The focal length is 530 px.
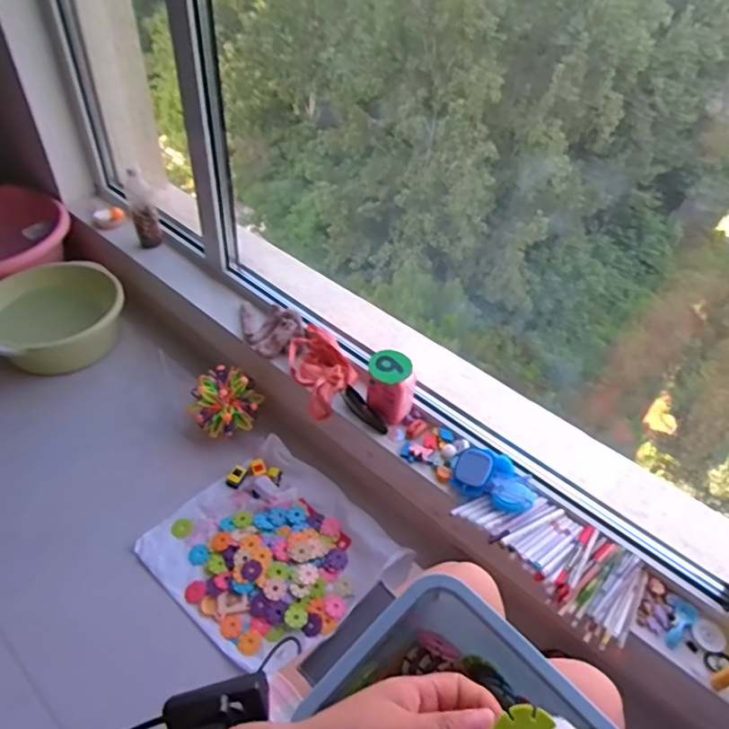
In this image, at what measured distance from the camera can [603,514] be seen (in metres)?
1.04

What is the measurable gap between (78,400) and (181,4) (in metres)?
0.96

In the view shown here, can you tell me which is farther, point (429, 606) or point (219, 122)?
point (219, 122)

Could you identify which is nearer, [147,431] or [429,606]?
[429,606]

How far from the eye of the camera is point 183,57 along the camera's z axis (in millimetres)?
1121

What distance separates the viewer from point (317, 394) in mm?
1228

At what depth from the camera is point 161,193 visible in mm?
1831

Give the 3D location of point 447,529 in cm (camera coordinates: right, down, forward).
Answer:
(17.8, 35.3, 114.3)

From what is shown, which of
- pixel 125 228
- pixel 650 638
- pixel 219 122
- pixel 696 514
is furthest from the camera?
pixel 125 228

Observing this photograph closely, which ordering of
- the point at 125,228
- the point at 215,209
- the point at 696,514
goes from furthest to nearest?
the point at 125,228 → the point at 215,209 → the point at 696,514

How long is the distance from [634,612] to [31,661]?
44.86 inches

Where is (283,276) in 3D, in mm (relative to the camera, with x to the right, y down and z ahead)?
(-230, -251, 1515)

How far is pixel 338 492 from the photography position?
4.029 feet

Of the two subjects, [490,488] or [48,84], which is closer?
[490,488]

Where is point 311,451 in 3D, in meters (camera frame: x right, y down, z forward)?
(-0.124, 0.205, 1.263)

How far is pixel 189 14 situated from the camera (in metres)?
1.05

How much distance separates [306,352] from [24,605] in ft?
2.61

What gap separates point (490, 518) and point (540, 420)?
338mm

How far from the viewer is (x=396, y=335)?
1.47 m

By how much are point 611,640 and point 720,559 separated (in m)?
0.32

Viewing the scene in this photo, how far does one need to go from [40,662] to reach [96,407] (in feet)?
1.90

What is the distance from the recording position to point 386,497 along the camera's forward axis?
1176 mm

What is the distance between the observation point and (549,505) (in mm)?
1032
